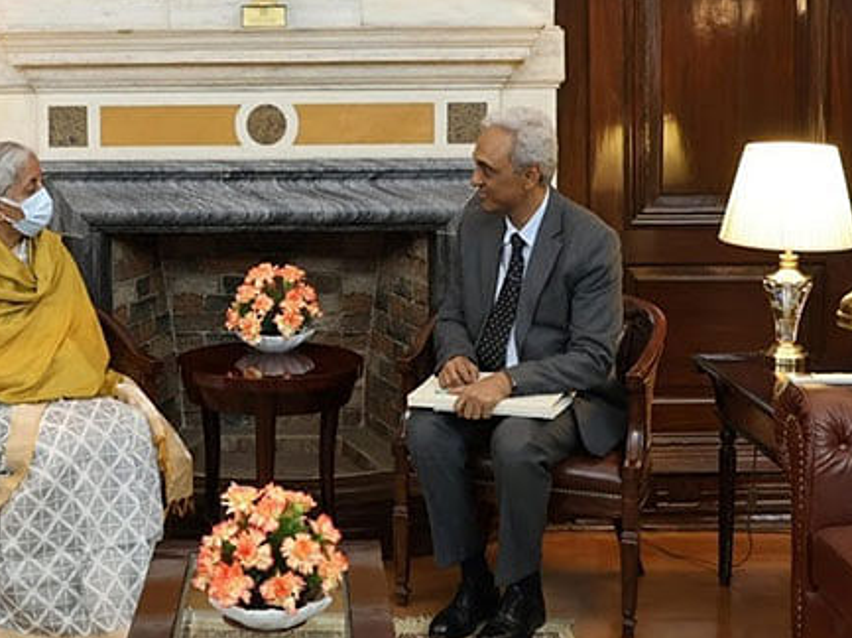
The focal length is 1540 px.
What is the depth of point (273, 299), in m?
4.676
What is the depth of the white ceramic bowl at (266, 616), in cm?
300.4
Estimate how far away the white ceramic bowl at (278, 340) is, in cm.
464.5
